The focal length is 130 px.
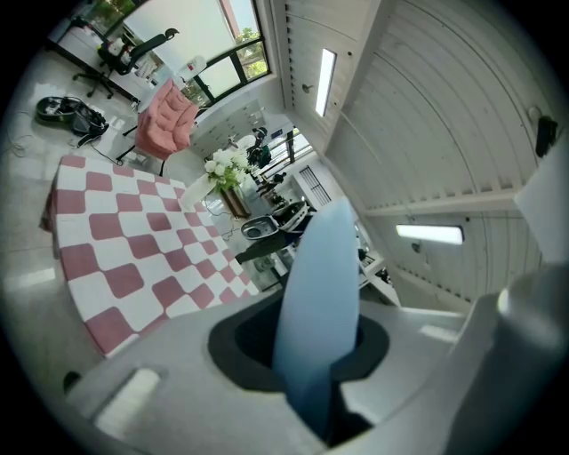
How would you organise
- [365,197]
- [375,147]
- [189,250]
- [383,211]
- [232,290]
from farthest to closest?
1. [365,197]
2. [383,211]
3. [375,147]
4. [232,290]
5. [189,250]

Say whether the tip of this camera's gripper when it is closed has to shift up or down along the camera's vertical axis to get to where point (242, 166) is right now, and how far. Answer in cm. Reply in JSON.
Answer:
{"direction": "up", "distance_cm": 28.6}

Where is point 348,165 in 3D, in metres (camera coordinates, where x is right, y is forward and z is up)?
(1.373, 2.965, 1.461)

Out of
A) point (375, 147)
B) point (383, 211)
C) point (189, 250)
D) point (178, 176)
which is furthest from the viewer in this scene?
point (383, 211)

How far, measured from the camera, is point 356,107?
5.274ft

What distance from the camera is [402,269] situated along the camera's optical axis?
3.034 metres

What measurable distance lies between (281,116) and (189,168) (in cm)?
317.8

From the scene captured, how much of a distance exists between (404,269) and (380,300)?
2.359 meters

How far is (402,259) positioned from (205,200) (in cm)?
459.6

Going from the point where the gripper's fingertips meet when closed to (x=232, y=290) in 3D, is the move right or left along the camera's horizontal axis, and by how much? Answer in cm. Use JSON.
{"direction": "left", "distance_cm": 24.8}

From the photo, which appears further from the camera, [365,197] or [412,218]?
[365,197]

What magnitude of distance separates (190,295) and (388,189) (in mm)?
3015

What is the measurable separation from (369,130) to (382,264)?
3.491 meters

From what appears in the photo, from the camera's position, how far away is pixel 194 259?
40.5 centimetres

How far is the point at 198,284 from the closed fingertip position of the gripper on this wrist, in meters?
0.420

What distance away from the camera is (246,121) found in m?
2.574

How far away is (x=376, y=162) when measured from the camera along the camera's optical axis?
208.2 centimetres

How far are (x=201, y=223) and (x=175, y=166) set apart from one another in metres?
1.996

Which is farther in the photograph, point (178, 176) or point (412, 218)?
point (412, 218)

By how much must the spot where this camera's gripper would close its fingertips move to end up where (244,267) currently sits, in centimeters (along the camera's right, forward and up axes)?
(-76.3, 196.4, -62.0)

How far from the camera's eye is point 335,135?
246.9 cm

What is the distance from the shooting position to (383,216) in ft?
9.134

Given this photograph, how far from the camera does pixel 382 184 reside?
2288 millimetres

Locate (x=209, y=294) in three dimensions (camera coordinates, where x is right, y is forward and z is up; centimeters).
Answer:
(-27.2, 37.8, -22.9)

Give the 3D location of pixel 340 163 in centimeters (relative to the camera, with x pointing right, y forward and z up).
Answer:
(126.4, 314.0, 160.6)

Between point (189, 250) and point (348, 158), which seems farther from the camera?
point (348, 158)

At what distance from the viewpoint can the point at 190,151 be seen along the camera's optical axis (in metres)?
2.281
